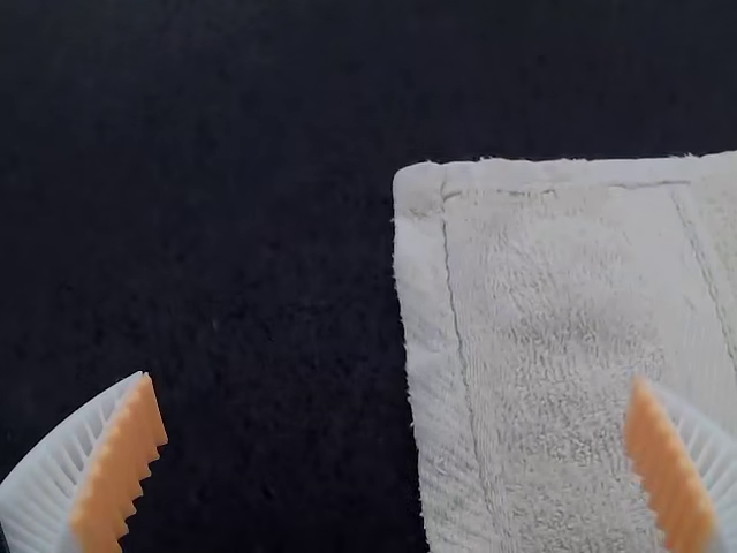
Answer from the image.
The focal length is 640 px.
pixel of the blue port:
Not visible.
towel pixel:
[564, 334]
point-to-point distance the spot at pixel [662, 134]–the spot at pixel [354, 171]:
10 cm.
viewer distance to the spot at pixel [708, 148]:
18 cm.
